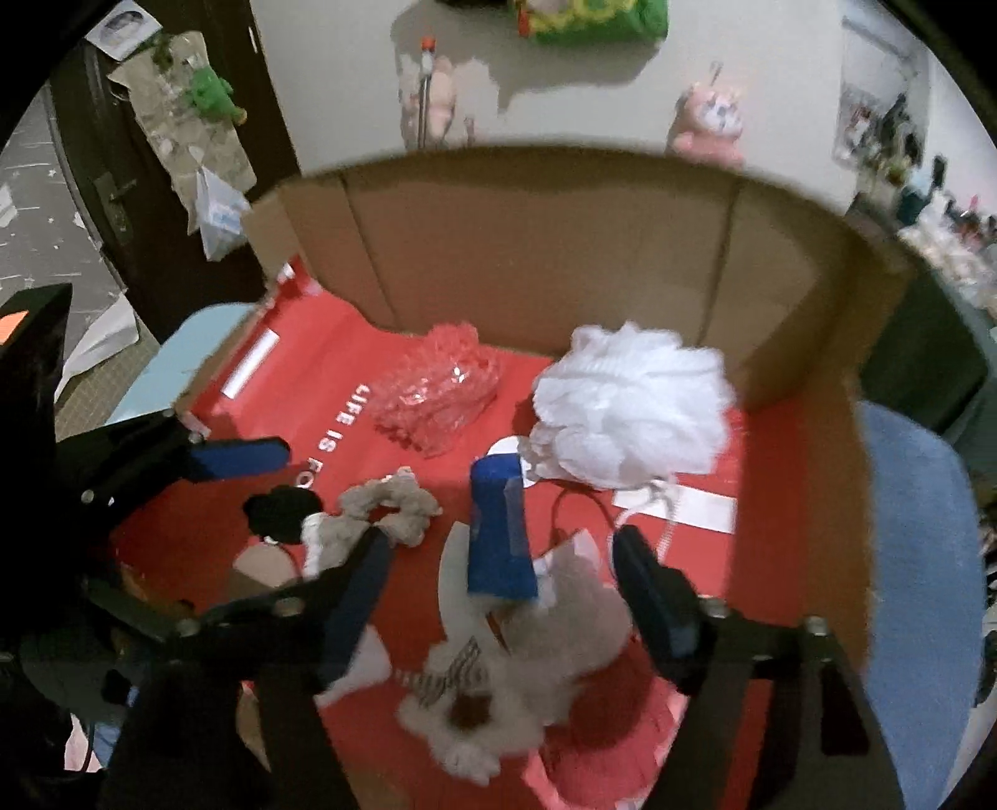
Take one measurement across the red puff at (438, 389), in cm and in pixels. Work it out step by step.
Actual size ≈ 4.8 cm
Endpoints: (405, 355), (469, 422)
Size in pixels = √((469 − 405)² + (422 − 355)²) = 93 px
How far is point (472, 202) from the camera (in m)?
0.168
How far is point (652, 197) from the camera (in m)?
0.132
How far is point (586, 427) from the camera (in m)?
0.150
